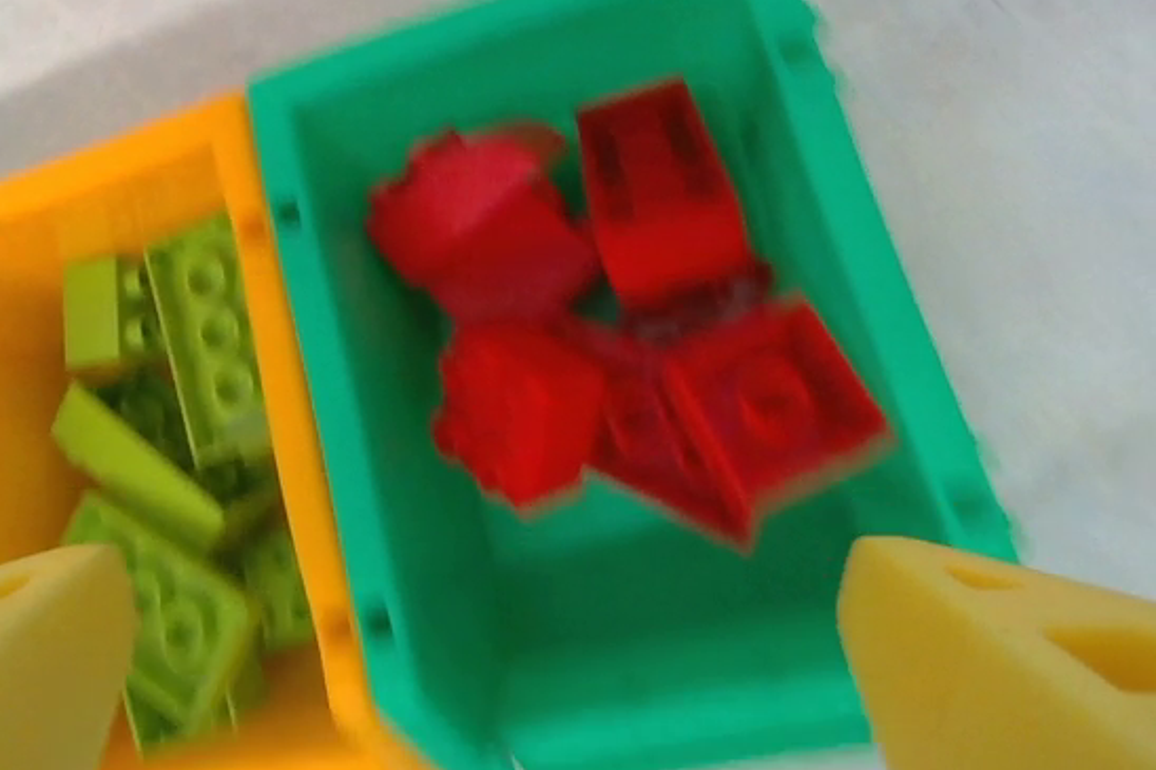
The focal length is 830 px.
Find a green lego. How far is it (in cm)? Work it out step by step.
Location: (193, 268)
Edges: (187, 232), (228, 460)
Size in the image = √((228 - 187)² + (460 - 232)²) = 232 px
Actual size ≈ 6.7 cm
Distance from the camera = focal length · actual size / size in the image = 830 · 6.7 / 232 = 24.0 cm
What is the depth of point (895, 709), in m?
0.083
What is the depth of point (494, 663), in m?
0.213
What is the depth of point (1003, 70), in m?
0.223
